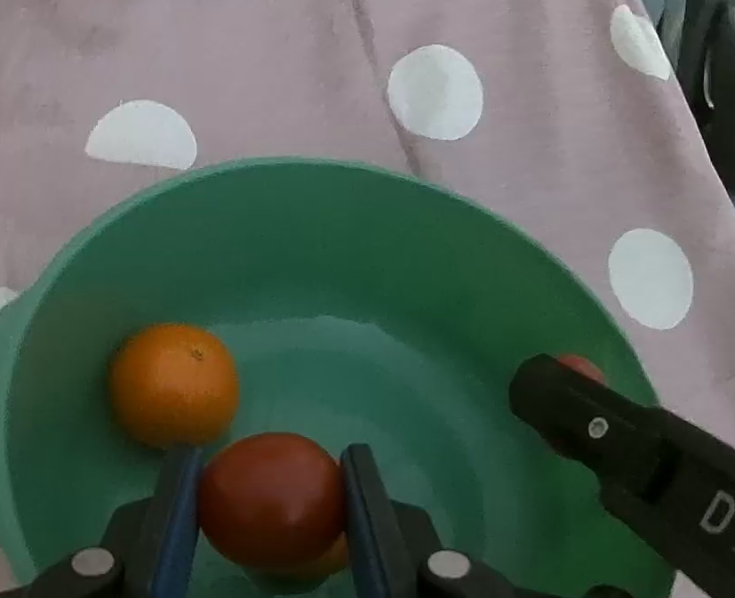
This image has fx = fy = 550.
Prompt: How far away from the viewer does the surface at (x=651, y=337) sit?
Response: 32.3 centimeters.

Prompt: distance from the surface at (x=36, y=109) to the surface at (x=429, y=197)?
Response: 23.4 centimeters.

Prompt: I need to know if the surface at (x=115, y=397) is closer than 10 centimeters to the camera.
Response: Nope.

